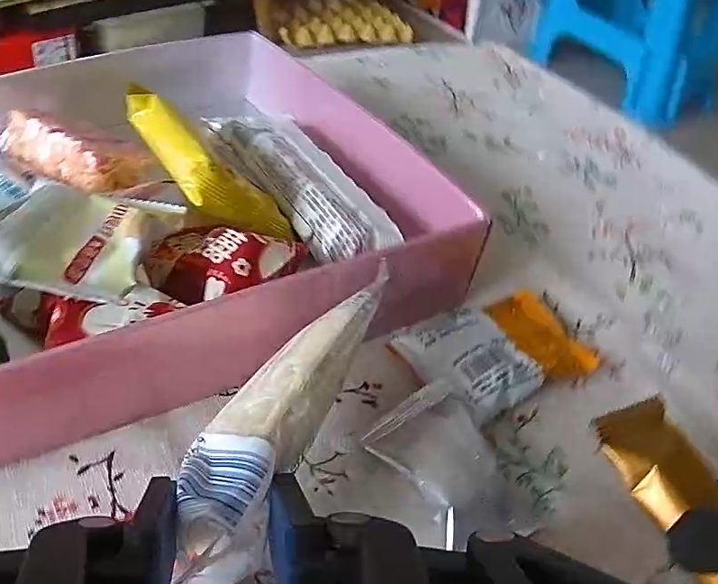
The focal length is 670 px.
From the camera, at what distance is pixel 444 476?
0.636 feet

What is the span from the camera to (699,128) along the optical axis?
129.9cm

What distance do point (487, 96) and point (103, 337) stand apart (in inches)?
13.37

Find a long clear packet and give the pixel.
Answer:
(299, 373)

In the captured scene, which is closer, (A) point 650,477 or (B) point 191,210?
(A) point 650,477

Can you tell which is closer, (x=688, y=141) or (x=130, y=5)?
(x=130, y=5)

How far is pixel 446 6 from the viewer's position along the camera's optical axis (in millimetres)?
1375

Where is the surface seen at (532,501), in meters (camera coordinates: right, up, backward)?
(0.060, -0.067, -0.210)

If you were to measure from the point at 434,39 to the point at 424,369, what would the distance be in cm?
123.9

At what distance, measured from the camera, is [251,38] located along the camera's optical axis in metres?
0.35

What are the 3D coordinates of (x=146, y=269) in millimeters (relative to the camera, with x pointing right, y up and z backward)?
(-67, 7, -204)

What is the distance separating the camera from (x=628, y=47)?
119.1 centimetres

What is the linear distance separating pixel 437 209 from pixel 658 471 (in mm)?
136

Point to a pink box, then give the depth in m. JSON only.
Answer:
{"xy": [137, 373], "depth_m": 0.187}

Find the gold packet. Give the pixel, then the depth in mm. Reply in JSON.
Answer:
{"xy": [650, 472], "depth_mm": 183}

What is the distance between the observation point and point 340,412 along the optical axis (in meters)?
0.22

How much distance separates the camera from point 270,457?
0.14 m

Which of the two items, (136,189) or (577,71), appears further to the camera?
(577,71)

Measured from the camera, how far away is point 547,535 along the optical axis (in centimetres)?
20.0

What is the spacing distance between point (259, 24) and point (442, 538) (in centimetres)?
113.0
